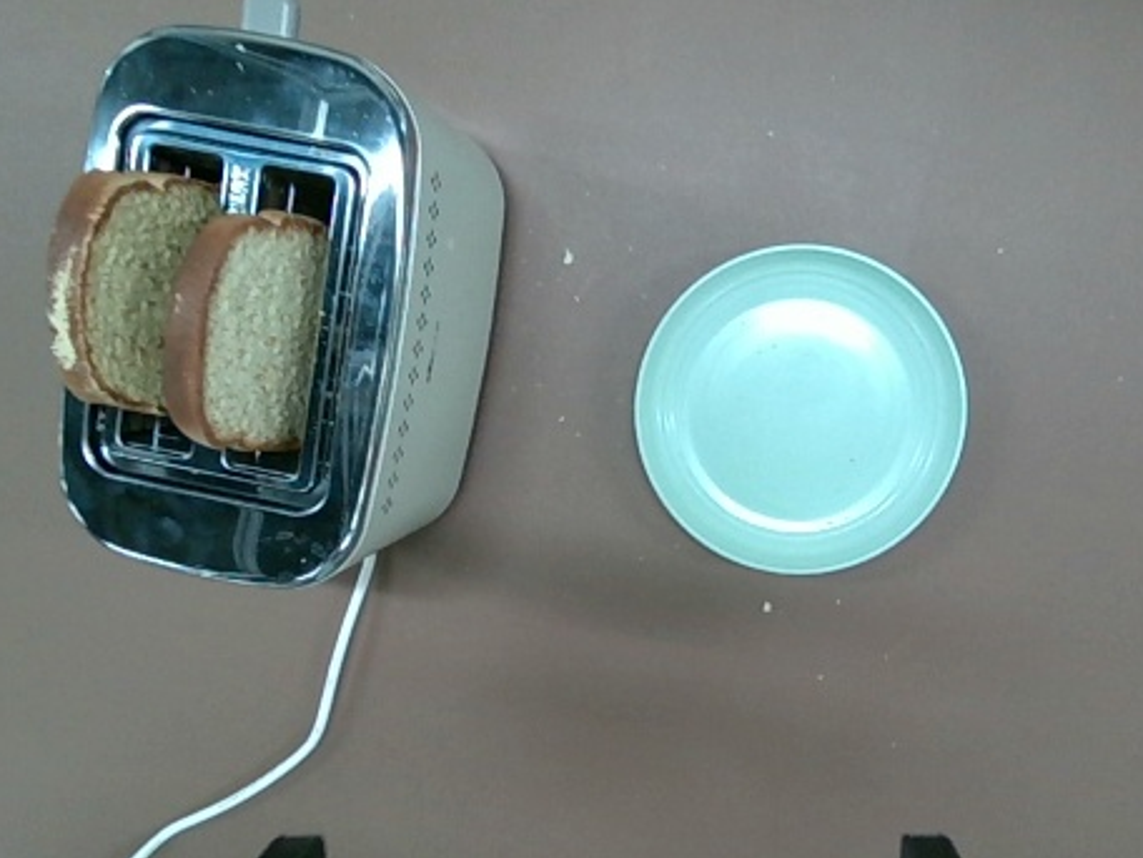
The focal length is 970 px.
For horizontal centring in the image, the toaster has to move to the right.
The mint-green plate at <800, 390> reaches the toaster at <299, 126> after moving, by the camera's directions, 9.5 inches to the left, 3.9 inches up and 6.9 inches back.
